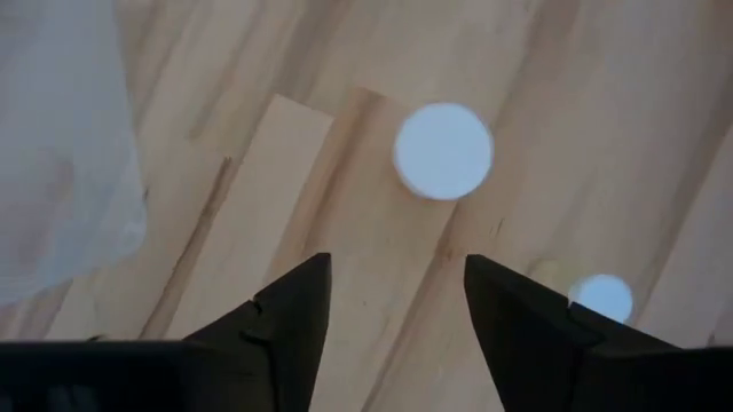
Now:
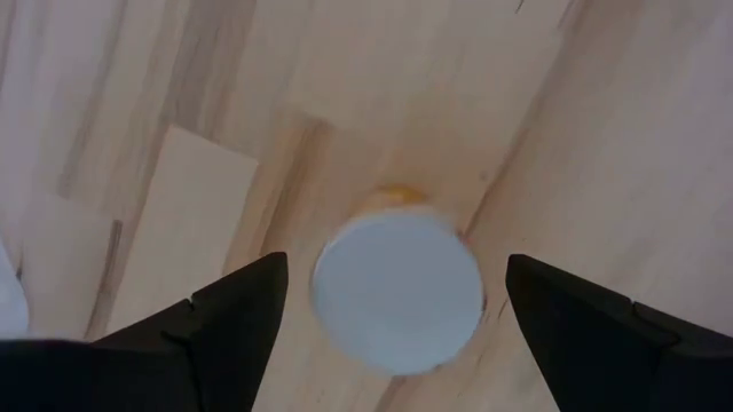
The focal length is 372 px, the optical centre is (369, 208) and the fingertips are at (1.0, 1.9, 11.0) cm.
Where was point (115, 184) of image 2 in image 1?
[230, 132]
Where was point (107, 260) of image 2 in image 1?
[213, 188]
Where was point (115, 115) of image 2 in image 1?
[238, 86]
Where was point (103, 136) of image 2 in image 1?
[228, 100]
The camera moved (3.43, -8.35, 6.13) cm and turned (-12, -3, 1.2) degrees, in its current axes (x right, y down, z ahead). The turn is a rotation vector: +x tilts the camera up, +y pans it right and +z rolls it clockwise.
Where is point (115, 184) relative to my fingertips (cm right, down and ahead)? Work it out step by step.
Match in image 1: (230, 132)
Lens distortion: small
Without the rotation = (230, 132) rotated by (12, 3, -1.2) degrees = (241, 51)
Parallax in y = 51 − 184 = -133 px
Pixels from centre = 51 − 208 = -157 px
Depth = (focal length × move down − pixels from centre × move ahead) ÷ parallax = (372 × (-8.35) − (-157) × 6.13) ÷ (-133) = (-3106.2 − (-962.41)) ÷ (-133) = -2143.79 ÷ (-133) = 16.1 cm
Right of the camera = (x − centre x) × depth ÷ focal length = (115 − 369) × 16.1 ÷ 372 = -11.0 cm
Down from the camera = (y − centre y) × depth ÷ focal length = (184 − 208) × 16.1 ÷ 372 = -1.0 cm
Offset = (right, down, depth) − fingertips = (-11.0, -1.0, 16.1) − (1.0, 1.9, 11.0) = (-12.0, -2.9, 5.1) cm
Between the fingers? no
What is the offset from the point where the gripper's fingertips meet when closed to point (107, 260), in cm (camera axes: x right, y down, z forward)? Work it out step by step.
Match in image 1: (213, 188)
Lens distortion: small
Without the rotation = (213, 188) rotated by (12, 3, -1.2) degrees = (230, 112)
Parallax in y = 112 − 260 = -148 px
Pixels from centre = 112 − 208 = -96 px
Depth = (focal length × move down − pixels from centre × move ahead) ÷ parallax = (372 × (-8.35) − (-96) × 6.13) ÷ (-148) = (-3106.2 − (-588.48)) ÷ (-148) = -2517.72 ÷ (-148) = 17.0 cm
Right of the camera = (x − centre x) × depth ÷ focal length = (107 − 369) × 17.0 ÷ 372 = -12.0 cm
Down from the camera = (y − centre y) × depth ÷ focal length = (260 − 208) × 17.0 ÷ 372 = 2.4 cm
Offset = (right, down, depth) − fingertips = (-12.0, 2.4, 17.0) − (1.0, 1.9, 11.0) = (-13.0, 0.5, 6.0) cm
Between the fingers? no
